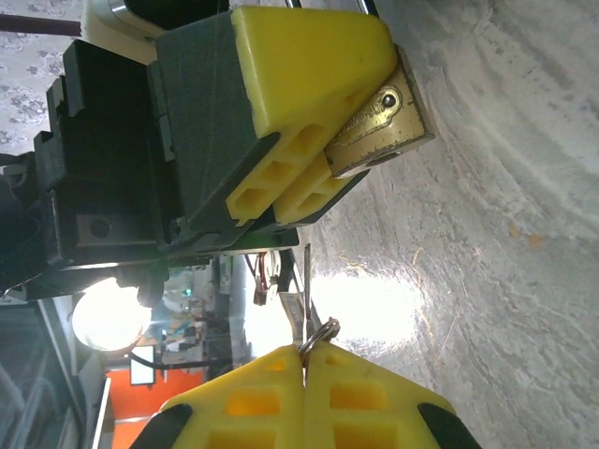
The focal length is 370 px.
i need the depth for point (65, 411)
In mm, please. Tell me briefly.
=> Maybe 3485mm.
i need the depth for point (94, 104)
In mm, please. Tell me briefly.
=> Maybe 107mm.
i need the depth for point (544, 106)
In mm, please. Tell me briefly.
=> Maybe 95mm.
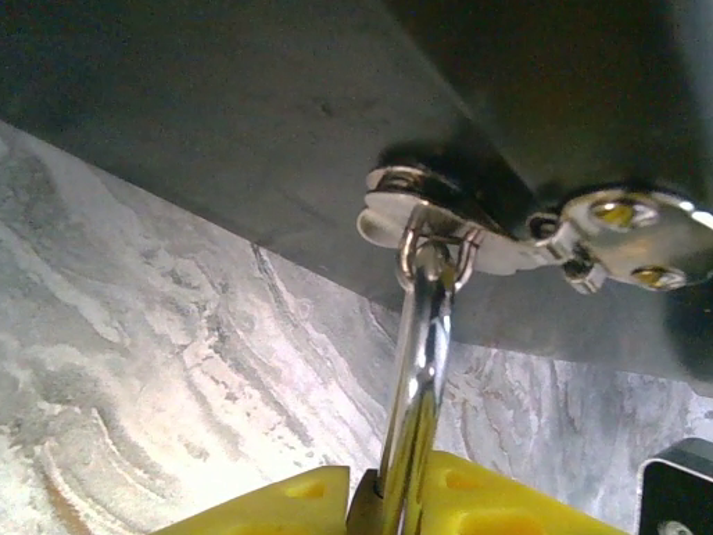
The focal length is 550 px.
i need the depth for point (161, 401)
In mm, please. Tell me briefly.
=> Maybe 100mm.
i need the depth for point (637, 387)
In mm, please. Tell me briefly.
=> Maybe 384mm.
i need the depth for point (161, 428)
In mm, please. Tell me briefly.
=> Maybe 100mm.
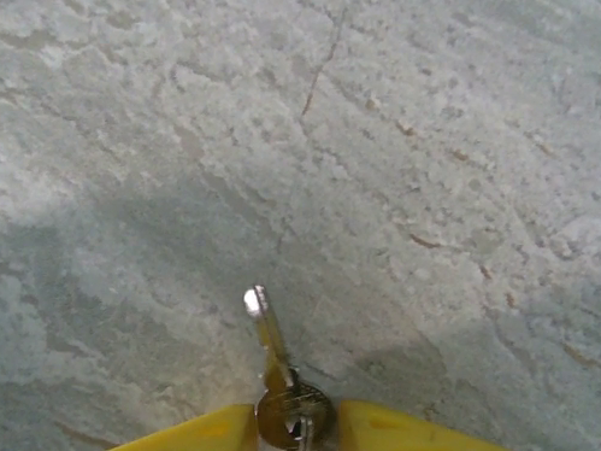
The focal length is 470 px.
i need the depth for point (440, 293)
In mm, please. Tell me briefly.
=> Maybe 88mm.
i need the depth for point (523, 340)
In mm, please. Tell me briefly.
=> Maybe 86mm.
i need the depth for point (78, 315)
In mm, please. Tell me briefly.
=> Maybe 99mm.
